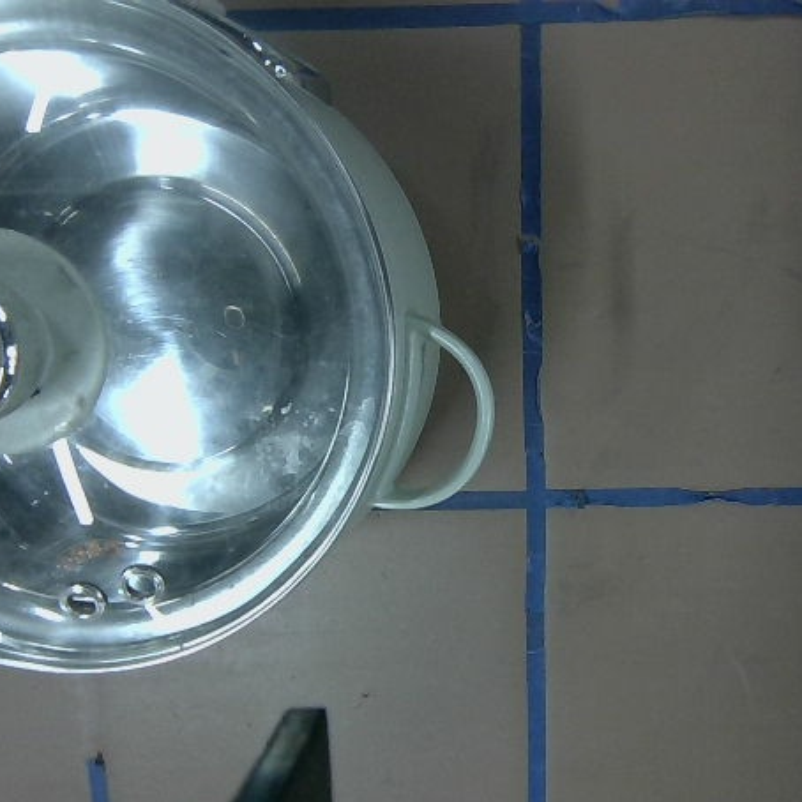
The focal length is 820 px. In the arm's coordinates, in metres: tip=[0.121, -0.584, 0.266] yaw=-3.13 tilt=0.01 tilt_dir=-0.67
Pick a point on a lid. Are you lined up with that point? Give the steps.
Lid: pixel (168, 336)
Where the gripper would land: (545, 488)
Offset right in the picture ~ -0.160 m
Offset up in the picture ~ 0.082 m
Picture right, in the arm's axes = (cos(yaw), sin(yaw)) = (cos(-3.13), sin(-3.13)) = (-1.000, -0.012)
Picture up, in the arm's axes = (-sin(yaw), cos(yaw)) = (0.012, -1.000)
Move = offset right * picture right + offset up * picture up = -0.160 * (-1.000, -0.012) + 0.082 * (0.012, -1.000) = (0.161, -0.080) m
Target = tip + move = (0.121, -0.584) + (0.161, -0.080) = (0.282, -0.664) m
Length of the move = sqrt(0.161**2 + (-0.080)**2) = 0.180 m
Lined up (within 0.02 m)? 0.180 >= 0.02, so no
